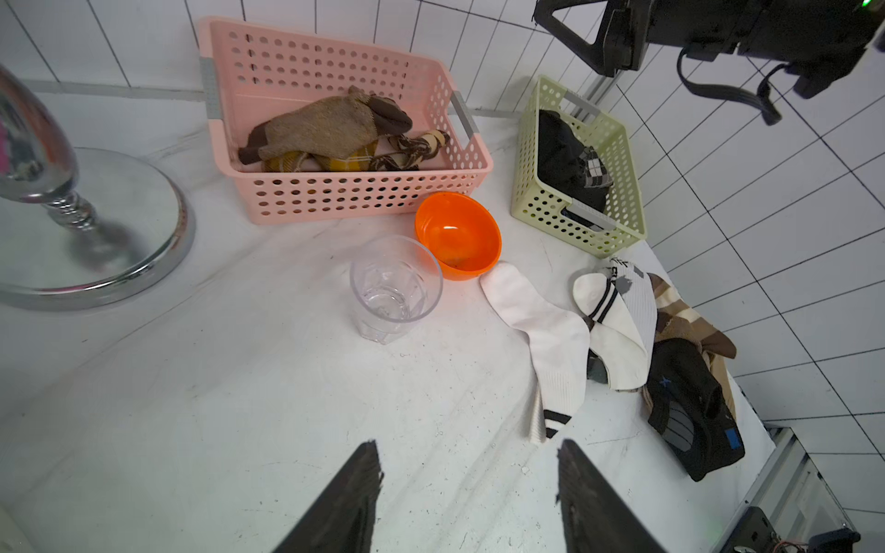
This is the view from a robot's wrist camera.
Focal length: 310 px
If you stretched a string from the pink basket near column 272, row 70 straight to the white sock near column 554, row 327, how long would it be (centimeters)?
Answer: Best guess: 48 centimeters.
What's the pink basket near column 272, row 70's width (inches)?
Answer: About 12 inches across.
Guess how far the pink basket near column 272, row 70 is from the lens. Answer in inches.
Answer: Approximately 15 inches.
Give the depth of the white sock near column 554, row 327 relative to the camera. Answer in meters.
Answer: Maybe 0.41 meters.
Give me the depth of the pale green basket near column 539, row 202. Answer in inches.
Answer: Its depth is about 18 inches.
